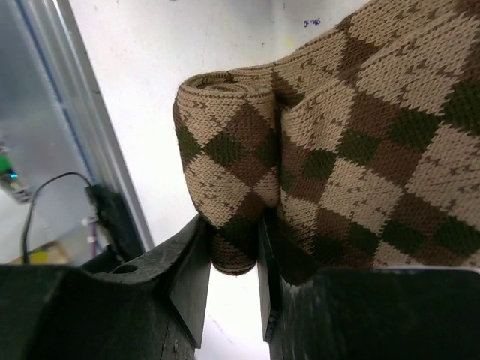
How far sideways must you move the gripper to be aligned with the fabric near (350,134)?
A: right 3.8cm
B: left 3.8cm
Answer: A
